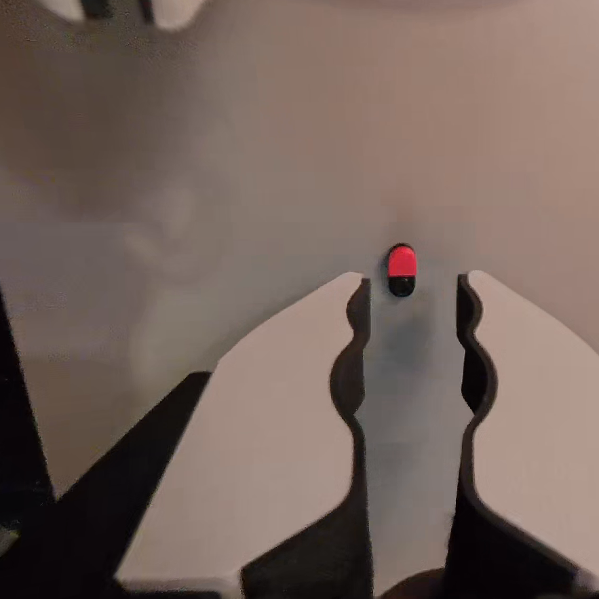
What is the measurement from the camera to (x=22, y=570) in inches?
2.82

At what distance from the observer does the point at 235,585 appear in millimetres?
65

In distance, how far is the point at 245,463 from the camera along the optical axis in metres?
0.080

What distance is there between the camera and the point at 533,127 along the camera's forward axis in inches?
5.58

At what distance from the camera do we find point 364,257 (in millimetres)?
160

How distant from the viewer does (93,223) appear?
0.563 feet

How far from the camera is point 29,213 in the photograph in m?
0.174
